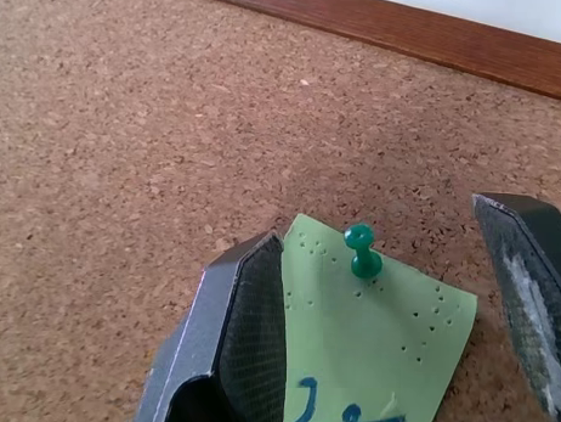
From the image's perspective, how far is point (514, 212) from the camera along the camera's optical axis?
3.17 inches

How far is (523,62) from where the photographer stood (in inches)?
5.62

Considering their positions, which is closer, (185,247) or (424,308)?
(424,308)

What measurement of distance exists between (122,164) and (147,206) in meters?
0.020

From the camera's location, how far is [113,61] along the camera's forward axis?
183 millimetres

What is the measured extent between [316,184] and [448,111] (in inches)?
1.83

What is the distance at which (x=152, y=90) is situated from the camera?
17.1cm

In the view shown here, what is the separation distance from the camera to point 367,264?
4.65 inches

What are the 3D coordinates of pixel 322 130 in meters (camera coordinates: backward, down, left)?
(-0.148, -0.025, -0.013)

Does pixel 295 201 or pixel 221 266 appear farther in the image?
pixel 295 201

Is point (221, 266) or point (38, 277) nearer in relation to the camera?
point (221, 266)

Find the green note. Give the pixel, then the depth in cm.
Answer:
[373, 328], 11.6 cm

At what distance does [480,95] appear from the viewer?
0.142 m

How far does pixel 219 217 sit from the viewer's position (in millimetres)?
141

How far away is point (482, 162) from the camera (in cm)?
13.2

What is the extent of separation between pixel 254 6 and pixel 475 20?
80mm

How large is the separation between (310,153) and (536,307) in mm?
87

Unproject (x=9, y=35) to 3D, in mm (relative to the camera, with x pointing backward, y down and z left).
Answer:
(-204, -72, 111)
